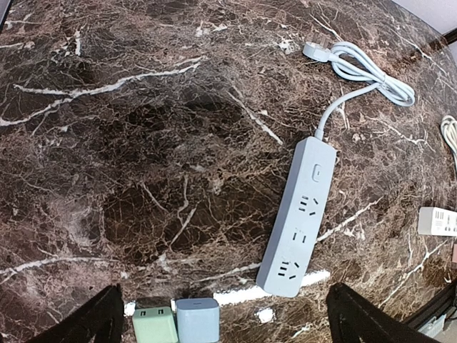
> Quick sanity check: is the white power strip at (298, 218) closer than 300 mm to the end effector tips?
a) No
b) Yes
b)
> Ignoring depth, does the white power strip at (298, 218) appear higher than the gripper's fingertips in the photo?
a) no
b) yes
b)
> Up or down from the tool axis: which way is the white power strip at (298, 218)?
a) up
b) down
b)
